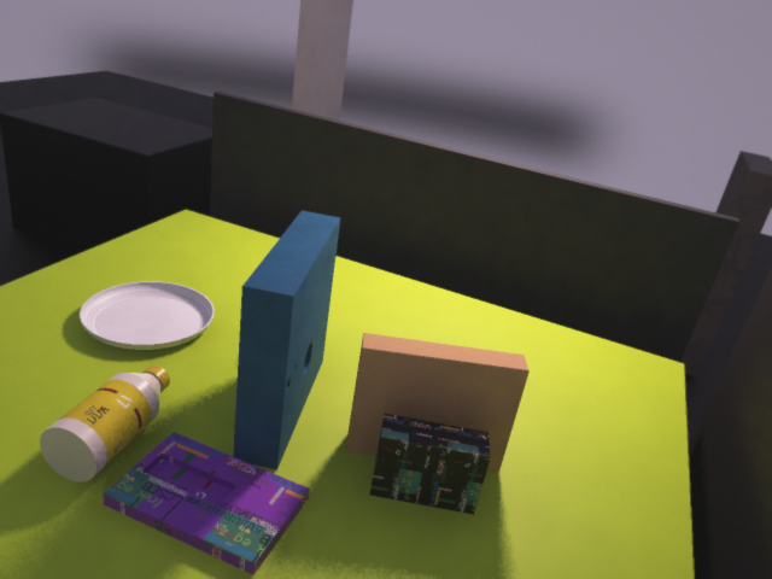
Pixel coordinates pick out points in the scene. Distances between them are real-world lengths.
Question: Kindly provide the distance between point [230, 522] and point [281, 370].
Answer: 139 mm.

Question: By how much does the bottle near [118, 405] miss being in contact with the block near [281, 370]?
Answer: 88 mm.

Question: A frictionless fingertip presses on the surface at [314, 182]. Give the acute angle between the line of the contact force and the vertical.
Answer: 90 deg.

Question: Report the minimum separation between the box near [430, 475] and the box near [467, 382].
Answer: 21 mm.

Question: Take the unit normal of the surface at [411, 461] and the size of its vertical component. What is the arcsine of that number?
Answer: 0 deg.

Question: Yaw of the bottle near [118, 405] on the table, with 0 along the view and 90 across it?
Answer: 12 deg.

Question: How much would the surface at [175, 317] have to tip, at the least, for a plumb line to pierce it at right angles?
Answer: 0 deg.

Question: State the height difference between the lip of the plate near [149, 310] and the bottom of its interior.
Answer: 16 mm.

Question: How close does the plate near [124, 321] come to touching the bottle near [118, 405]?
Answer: 78 mm.

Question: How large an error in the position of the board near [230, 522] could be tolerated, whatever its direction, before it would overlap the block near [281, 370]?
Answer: 8 mm.

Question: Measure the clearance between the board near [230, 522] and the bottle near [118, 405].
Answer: 19 mm.

